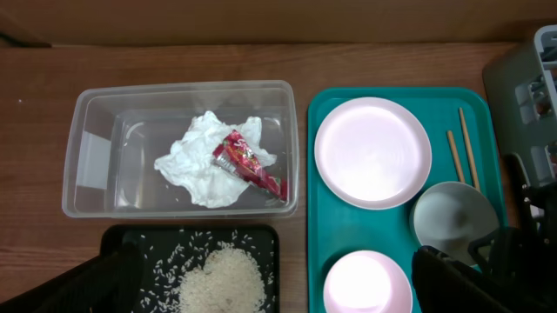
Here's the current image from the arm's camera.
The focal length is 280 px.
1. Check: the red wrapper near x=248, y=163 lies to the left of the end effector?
yes
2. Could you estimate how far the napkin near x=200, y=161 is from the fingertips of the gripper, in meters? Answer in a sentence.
The distance from the fingertips to the napkin near x=200, y=161 is 0.384 m.
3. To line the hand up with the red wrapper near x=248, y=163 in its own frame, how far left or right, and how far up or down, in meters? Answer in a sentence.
It's 0.047 m to the left and 0.125 m down in the gripper's frame.
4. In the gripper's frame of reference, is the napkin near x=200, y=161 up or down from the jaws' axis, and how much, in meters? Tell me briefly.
It's 0.135 m down.
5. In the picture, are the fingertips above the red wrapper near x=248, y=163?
No.
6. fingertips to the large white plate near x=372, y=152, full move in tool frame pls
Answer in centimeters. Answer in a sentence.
Move 15.6 cm to the right, 12.9 cm down and 35.8 cm forward.
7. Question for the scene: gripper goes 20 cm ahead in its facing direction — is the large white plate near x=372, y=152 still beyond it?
yes
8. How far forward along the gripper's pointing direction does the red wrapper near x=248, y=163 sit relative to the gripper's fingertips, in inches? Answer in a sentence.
The remaining forward travel before the fingers are even with the red wrapper near x=248, y=163 is 12.1 in.
